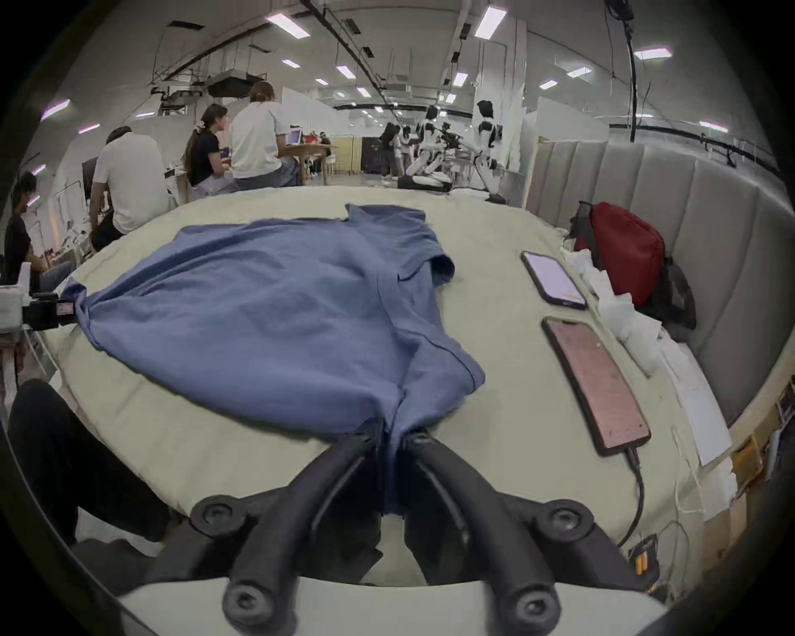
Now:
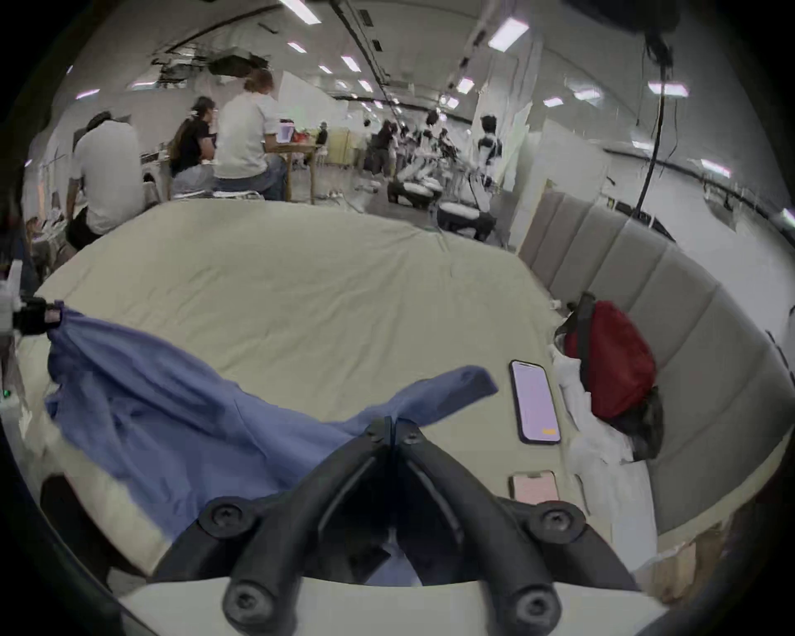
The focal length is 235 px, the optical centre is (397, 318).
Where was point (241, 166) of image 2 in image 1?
[258, 164]
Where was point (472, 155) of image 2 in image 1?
[475, 141]
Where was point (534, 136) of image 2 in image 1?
[531, 116]
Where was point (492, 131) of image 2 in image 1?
[490, 115]
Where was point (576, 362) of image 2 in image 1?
[586, 251]
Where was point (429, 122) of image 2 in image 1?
[429, 117]
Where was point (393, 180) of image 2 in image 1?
[402, 176]
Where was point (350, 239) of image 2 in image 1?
[365, 198]
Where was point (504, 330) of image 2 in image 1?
[512, 240]
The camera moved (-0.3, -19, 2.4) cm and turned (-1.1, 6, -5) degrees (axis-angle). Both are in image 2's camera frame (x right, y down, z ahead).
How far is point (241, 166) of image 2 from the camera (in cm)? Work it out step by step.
Same point in image 1: (258, 164)
Lens distortion: too large to triangulate
Depth: about 98.9 cm
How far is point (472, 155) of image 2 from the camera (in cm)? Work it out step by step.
Same point in image 1: (475, 141)
Lens distortion: too large to triangulate
Depth: about 214.0 cm
